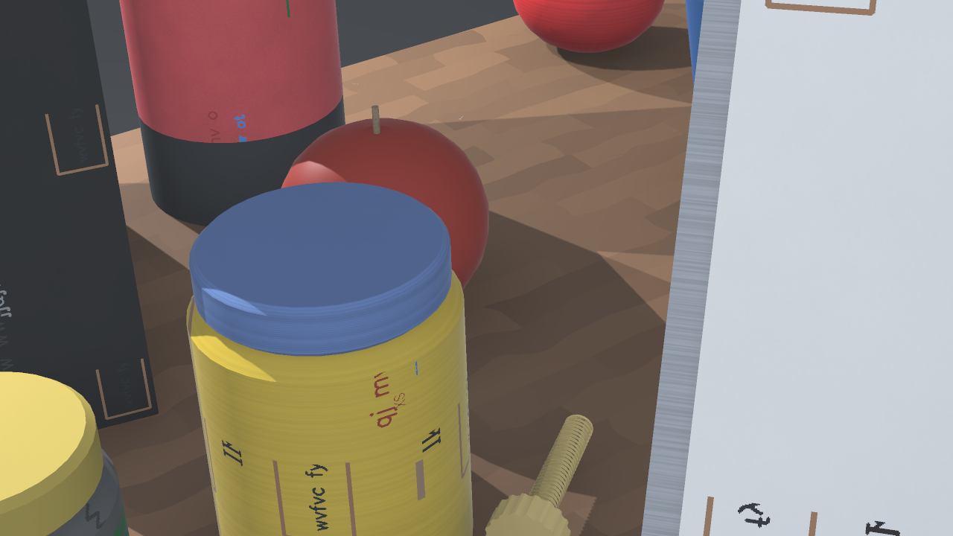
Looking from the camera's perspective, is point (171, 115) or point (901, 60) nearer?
point (901, 60)

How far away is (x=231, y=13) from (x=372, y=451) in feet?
0.807

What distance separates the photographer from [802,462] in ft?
1.166

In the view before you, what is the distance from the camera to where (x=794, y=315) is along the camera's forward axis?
35.7 cm

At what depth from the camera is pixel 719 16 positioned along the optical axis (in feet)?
1.199

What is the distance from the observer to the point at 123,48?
2.476 meters

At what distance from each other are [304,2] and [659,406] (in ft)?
0.964

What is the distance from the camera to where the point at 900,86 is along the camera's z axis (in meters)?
0.354

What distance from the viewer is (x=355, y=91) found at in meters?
0.745

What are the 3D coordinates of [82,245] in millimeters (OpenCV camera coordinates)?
(-126, -7, 479)

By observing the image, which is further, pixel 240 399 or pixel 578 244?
pixel 578 244

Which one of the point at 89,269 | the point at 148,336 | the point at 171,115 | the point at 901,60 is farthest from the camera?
the point at 171,115

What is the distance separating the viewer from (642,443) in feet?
1.642

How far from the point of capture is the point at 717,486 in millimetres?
360

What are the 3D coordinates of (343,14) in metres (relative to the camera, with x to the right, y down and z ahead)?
(-0.227, -0.433, 2.572)

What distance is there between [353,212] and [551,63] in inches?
14.49

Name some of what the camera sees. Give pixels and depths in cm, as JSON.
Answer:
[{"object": "bolt", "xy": [546, 488], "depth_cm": 45.7}]

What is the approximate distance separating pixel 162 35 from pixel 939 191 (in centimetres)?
34.2
